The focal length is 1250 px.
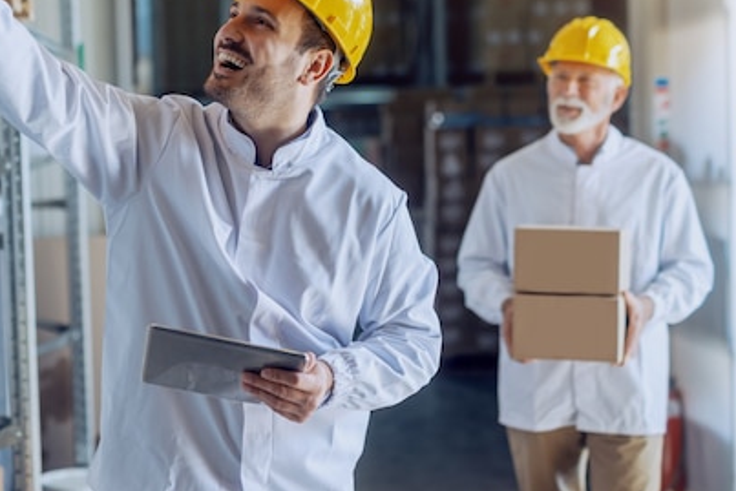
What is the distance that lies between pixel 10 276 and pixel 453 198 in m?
6.79

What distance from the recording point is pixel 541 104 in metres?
10.6

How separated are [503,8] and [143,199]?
26.2ft

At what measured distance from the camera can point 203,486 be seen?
2752 millimetres

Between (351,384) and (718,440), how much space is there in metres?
3.89

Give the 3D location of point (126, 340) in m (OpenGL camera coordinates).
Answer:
(-0.55, -0.22, -2.85)

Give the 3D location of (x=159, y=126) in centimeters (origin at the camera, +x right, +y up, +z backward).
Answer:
(-49, 28, -290)

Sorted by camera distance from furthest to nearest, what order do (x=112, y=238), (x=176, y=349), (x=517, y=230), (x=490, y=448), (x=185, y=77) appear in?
1. (x=185, y=77)
2. (x=490, y=448)
3. (x=517, y=230)
4. (x=112, y=238)
5. (x=176, y=349)

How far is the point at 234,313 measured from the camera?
2827 millimetres

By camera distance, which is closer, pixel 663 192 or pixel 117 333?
pixel 117 333

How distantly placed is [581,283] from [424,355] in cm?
157

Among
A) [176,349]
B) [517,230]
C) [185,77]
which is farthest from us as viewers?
[185,77]

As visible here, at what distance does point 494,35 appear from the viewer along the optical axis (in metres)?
10.5

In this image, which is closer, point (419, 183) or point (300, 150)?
point (300, 150)

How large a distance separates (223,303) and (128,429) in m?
0.35

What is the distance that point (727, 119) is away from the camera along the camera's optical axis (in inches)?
232

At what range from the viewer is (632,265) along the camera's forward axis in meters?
4.83

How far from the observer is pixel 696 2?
6182 millimetres

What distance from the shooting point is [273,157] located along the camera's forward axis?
2.94 meters

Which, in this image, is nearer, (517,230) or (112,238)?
(112,238)

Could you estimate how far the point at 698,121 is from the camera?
6309 mm

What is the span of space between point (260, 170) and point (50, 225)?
164 inches

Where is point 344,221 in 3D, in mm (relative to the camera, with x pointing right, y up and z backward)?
(-56, 56, -2931)
